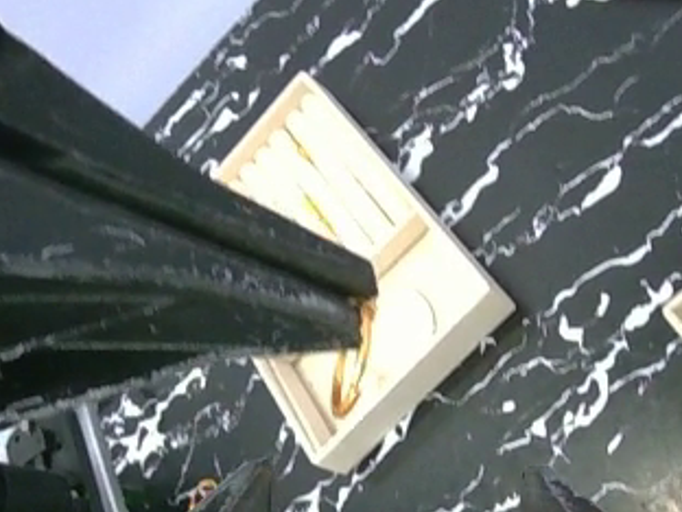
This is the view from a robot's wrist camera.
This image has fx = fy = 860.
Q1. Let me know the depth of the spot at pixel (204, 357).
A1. About 17.7 cm

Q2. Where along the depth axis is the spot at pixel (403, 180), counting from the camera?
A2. About 50.6 cm

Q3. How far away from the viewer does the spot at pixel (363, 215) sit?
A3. About 51.5 cm

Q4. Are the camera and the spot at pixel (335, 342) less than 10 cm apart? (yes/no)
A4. No

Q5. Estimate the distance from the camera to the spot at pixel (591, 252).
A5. About 42.5 cm

